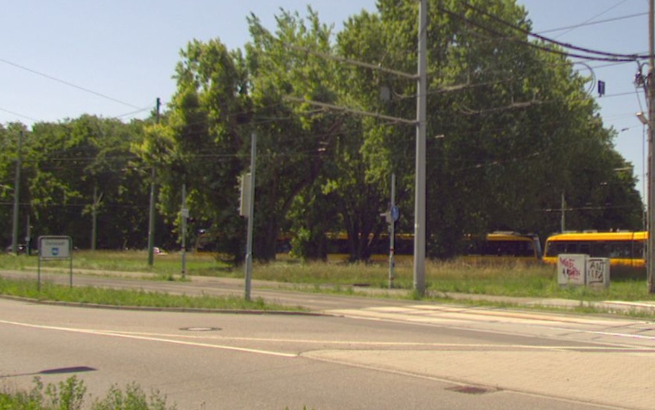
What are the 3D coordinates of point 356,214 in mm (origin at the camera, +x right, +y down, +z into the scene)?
(2449, 767, 65086)

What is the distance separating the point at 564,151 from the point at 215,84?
20.8 meters

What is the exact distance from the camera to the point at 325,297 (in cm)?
2955

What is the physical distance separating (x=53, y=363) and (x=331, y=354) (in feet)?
12.7

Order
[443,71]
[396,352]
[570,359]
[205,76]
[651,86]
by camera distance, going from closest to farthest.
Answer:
1. [570,359]
2. [396,352]
3. [651,86]
4. [205,76]
5. [443,71]

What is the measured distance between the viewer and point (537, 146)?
4634 centimetres

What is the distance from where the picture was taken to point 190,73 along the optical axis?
4435cm

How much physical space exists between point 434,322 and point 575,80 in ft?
117

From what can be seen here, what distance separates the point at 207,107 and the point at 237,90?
3.74 meters

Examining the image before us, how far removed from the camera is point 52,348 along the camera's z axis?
12.8 m

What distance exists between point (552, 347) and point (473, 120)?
1431 inches

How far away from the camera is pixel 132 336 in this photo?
14.9 meters

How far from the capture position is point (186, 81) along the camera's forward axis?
1859 inches

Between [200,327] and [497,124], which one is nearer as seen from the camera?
[200,327]

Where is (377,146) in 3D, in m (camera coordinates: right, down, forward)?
(3.43, -3.82, 54.59)

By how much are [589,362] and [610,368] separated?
25.7 inches

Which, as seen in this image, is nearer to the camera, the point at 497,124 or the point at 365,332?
the point at 365,332

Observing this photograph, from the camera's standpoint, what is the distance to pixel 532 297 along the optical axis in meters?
27.3

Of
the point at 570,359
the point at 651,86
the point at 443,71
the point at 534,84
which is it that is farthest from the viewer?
the point at 534,84

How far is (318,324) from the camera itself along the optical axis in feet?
59.3

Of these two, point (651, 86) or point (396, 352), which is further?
point (651, 86)

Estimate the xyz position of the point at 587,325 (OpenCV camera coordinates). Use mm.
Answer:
(6273, 2817, 18895)

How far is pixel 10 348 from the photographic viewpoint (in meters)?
12.9
